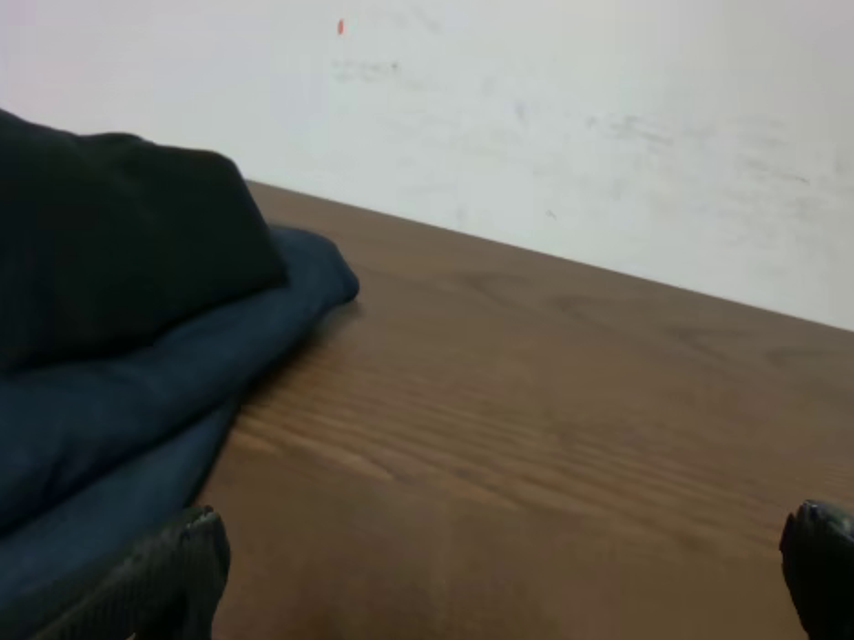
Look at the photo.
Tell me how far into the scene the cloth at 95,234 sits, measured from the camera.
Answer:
Looks like 259 millimetres.
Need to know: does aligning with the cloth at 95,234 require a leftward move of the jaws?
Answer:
yes
